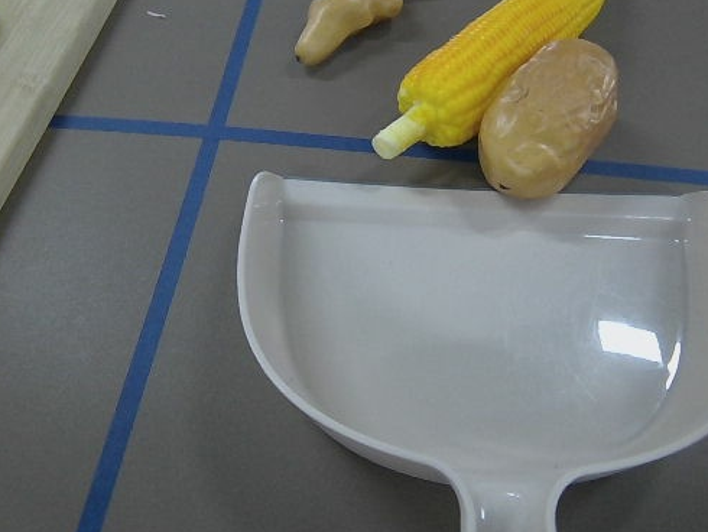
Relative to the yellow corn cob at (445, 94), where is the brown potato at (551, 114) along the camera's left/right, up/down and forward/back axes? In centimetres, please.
right 4.8 cm, then down 1.4 cm, then back 1.9 cm
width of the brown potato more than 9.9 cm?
nope
